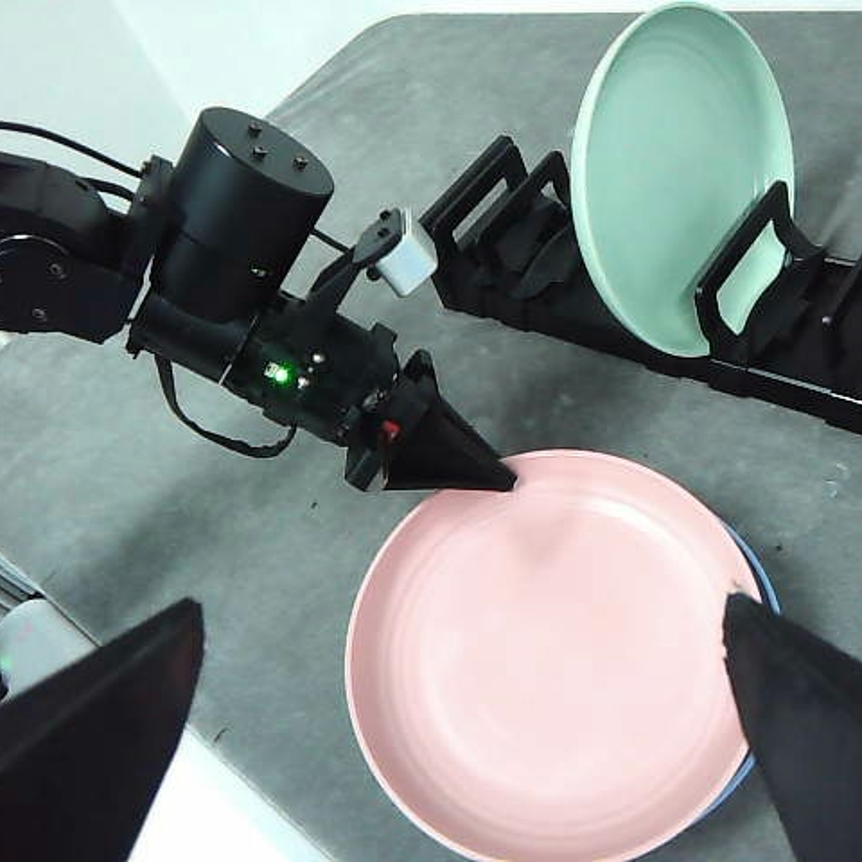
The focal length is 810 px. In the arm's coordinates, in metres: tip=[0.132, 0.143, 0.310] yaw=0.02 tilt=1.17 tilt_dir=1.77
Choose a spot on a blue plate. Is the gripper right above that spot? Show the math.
Blue plate: at (762, 579)
Spot straight below the gripper: below the picture
Gap right in the picture ≈ 0.051 m
Gap up in the picture ≈ 0.161 m
Picture right, in the arm's axes = (cos(yaw), sin(yaw)) = (cos(0.02), sin(0.02)) = (1.000, 0.020)
Picture up, in the arm's axes = (-sin(yaw), cos(yaw)) = (-0.020, 1.000)
Move = gap right × picture right + gap up × picture up = 0.051 × (1.000, 0.020) + 0.161 × (-0.020, 1.000) = (0.048, 0.162) m
Target = tip + move = (0.132, 0.143) + (0.048, 0.162) = (0.180, 0.305) m
Distance to move = √(0.048² + 0.162²) = 0.169 m
Lined up (within 0.02 m)? 0.169 ≥ 0.02, so no
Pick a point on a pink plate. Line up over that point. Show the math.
Pink plate: at (548, 674)
Spot straight below the gripper: below the picture
Gap right in the picture ≈ -0.063 m
Gap up in the picture ≈ 0.136 m
Picture right, in the arm's axes = (cos(yaw), sin(yaw)) = (cos(0.02), sin(0.02)) = (1.000, 0.020)
Picture up, in the arm's axes = (-sin(yaw), cos(yaw)) = (-0.020, 1.000)
Move = gap right × picture right + gap up × picture up = -0.063 × (1.000, 0.020) + 0.136 × (-0.020, 1.000) = (-0.066, 0.135) m
Target = tip + move = (0.132, 0.143) + (-0.066, 0.135) = (0.066, 0.278) m
Distance to move = √((-0.066)² + 0.135²) = 0.150 m
Lined up before moving (within 0.02 m)? 0.150 ≥ 0.02, so no
